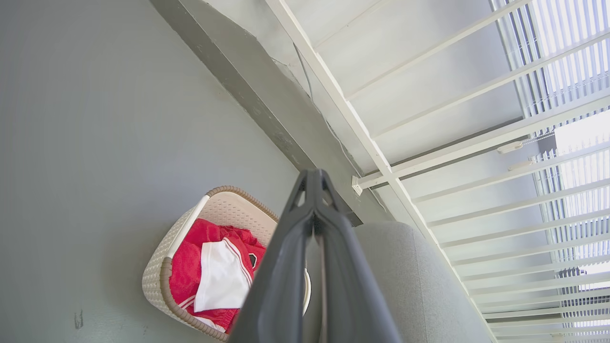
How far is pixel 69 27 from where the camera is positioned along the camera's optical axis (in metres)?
0.434

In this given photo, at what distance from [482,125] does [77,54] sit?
4.418ft

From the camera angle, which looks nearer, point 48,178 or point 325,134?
point 48,178

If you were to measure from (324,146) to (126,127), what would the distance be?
68.7 centimetres

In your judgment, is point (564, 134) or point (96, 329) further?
point (564, 134)

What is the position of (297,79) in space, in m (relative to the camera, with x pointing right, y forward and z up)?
(-0.029, 1.022, 0.370)

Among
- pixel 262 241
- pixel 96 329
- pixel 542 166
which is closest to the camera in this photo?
pixel 96 329

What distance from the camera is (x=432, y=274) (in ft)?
2.008

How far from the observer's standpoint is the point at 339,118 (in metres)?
1.108

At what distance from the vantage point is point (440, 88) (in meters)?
0.953

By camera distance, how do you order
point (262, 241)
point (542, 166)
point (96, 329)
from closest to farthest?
1. point (96, 329)
2. point (262, 241)
3. point (542, 166)

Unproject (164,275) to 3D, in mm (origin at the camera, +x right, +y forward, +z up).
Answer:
(-184, 303, -149)

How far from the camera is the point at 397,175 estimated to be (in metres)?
0.979

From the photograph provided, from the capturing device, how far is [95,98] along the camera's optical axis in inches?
17.02

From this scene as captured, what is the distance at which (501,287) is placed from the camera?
1.246 metres

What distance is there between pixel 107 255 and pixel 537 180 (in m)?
1.342

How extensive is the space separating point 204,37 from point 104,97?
32.4 cm

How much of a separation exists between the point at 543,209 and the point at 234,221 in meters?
1.249

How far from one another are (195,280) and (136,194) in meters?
0.196

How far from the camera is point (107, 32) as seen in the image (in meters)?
0.494

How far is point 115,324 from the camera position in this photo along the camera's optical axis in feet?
1.117

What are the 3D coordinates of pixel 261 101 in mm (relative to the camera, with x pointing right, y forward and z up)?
(-135, 742, 197)

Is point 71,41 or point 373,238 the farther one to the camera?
point 373,238
